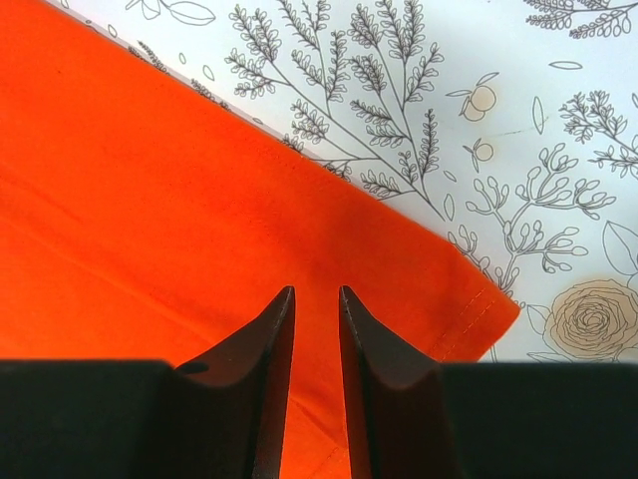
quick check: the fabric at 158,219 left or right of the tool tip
Left, judging by the image.
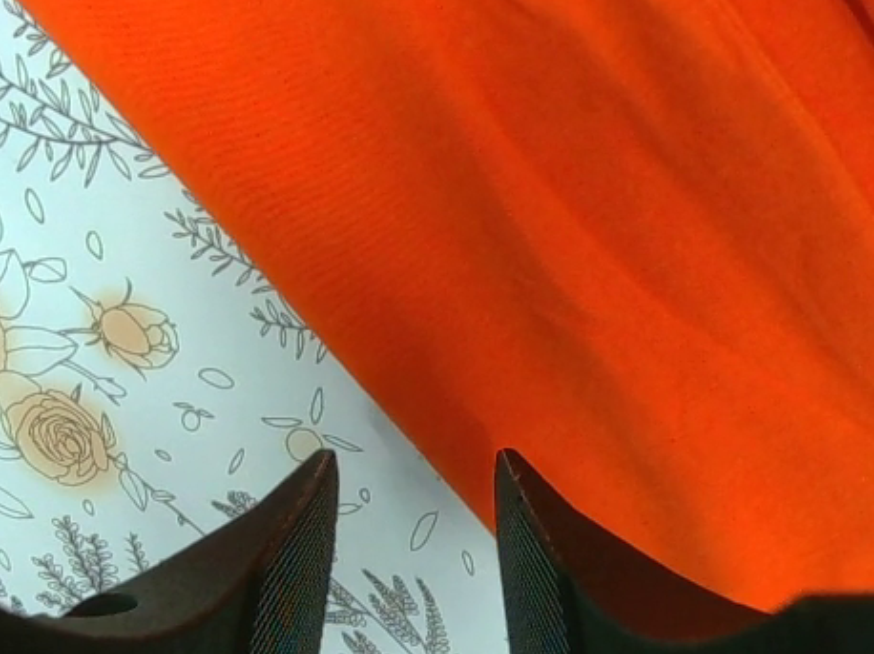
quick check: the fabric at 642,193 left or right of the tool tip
Right, judging by the image.
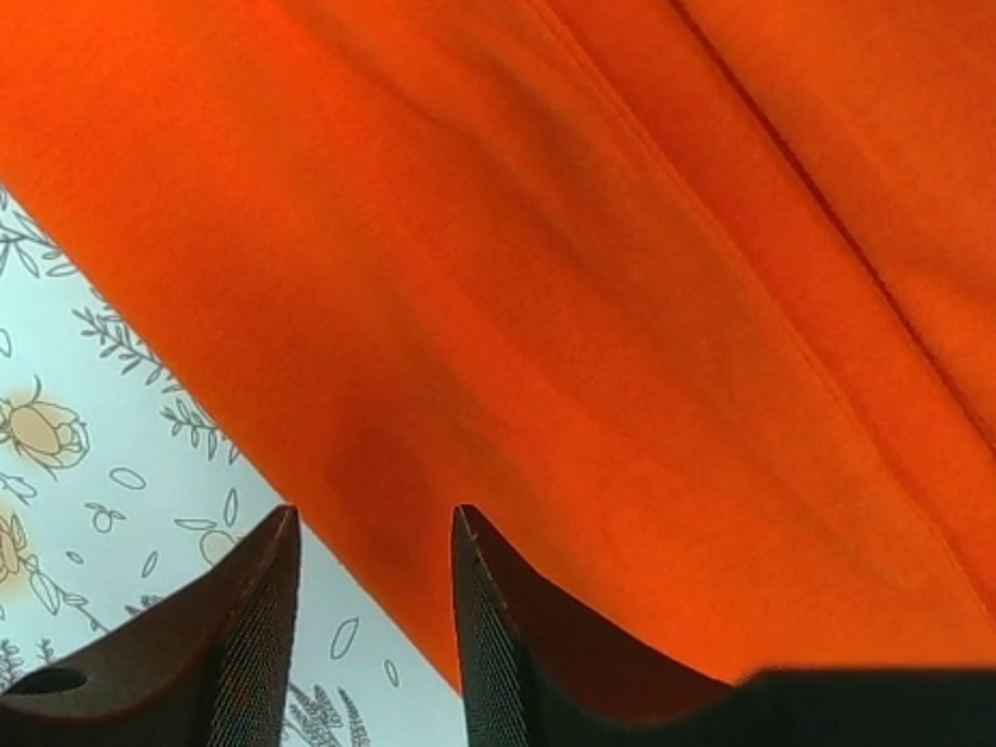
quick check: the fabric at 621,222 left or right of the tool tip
Right, judging by the image.
